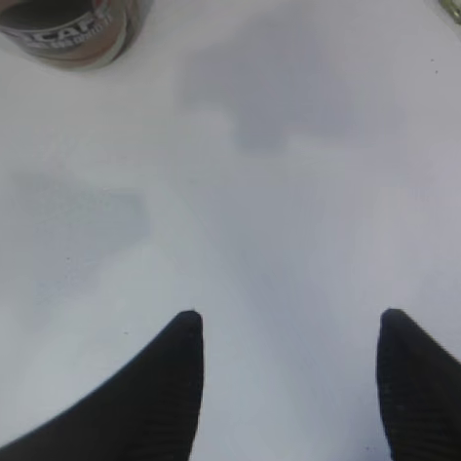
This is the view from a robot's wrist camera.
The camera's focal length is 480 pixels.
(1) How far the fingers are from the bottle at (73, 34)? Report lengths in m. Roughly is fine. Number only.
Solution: 0.15
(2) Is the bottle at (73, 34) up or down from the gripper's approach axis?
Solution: up
